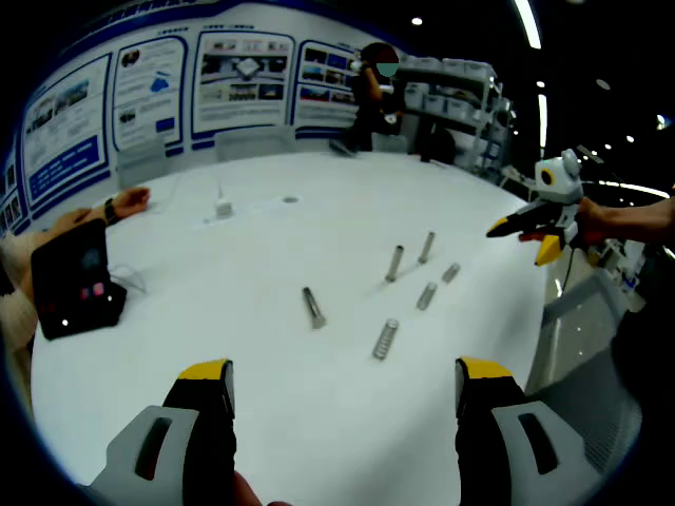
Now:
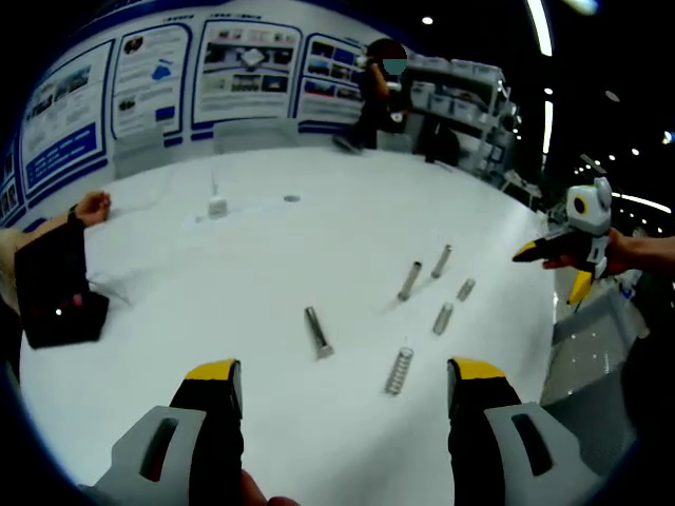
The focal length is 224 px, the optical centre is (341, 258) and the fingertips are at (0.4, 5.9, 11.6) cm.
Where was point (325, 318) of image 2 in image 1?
[319, 296]
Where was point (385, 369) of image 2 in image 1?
[373, 338]
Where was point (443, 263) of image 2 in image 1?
[428, 248]
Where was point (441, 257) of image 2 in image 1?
[426, 243]
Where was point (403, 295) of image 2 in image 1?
[390, 277]
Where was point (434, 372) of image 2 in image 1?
[418, 342]
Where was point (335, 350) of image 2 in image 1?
[328, 321]
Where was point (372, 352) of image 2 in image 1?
[361, 324]
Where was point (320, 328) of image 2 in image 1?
[315, 303]
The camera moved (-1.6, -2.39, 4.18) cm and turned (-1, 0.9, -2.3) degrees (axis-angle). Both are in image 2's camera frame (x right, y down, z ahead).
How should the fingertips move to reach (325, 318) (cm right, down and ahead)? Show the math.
Same point in image 1: (319, 296)
Lens distortion: small
With the camera's turn undone = (319, 296) rotated by (1, -0.9, 2.3) degrees = (314, 291)
Shift in y = 291 - 318 = -27 px
Pixels from centre = 291 - 258 = 33 px
Depth = (focal length * move down - pixels from centre * move ahead) / shift = (224 * (-2.39) - 33 * 4.18) / (-27) = (-535.36 - 137.94) / (-27) = -673.3 / (-27) = 24.9 cm
Right of the camera = (x - centre x) * depth / focal length = (325 - 341) * 24.9 / 224 = -1.8 cm
Down from the camera = (y - centre y) * depth / focal length = (318 - 258) * 24.9 / 224 = 6.7 cm
Offset = (right, down, depth) - fingertips = (-1.8, 6.7, 24.9) - (0.4, 5.9, 11.6) = (-2.2, 0.8, 13.3) cm
Would the fingertips close on that exact spot? no
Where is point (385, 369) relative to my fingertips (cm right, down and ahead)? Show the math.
Same point in image 1: (373, 338)
Lens distortion: too large to triangulate
Estimated depth ≈ 20.5 cm
Right of the camera ≈ 4.5 cm
Down from the camera ≈ 11.3 cm
Offset = (right, down, depth) - fingertips = (4.5, 11.3, 20.5) - (0.4, 5.9, 11.6) = (4.1, 5.4, 8.9) cm
Would the fingertips close on that exact spot? no
